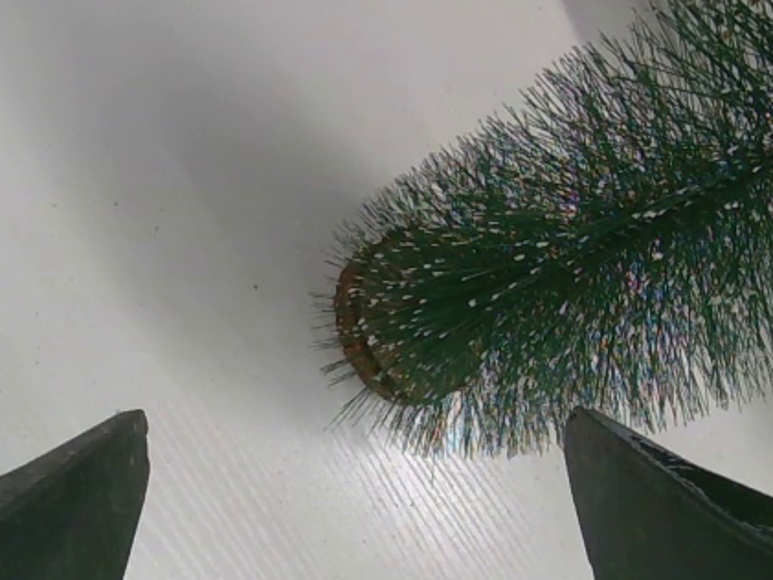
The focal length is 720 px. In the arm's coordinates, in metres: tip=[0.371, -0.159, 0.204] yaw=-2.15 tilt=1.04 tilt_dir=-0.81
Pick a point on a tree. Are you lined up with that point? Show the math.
Tree: at (702, 210)
Going straight down, the gripper lands at: (205, 424)
Error right in the image ≈ 0.097 m
Error up in the image ≈ 0.055 m
Image right, in the arm's axes = (cos(yaw), sin(yaw)) = (cos(-2.15), sin(-2.15)) = (-0.547, -0.837)
Image up, in the arm's axes = (-sin(yaw), cos(yaw)) = (0.837, -0.547)
Move = error right × image right + error up × image up = 0.097 × (-0.547, -0.837) + 0.055 × (0.837, -0.547) = (-0.007, -0.111) m
Target = tip + move = (0.371, -0.159) + (-0.007, -0.111) = (0.364, -0.270) m
Length of the move = √((-0.007)² + (-0.111)²) = 0.111 m
Lined up (within 0.02 m)? 0.111 ≥ 0.02, so no
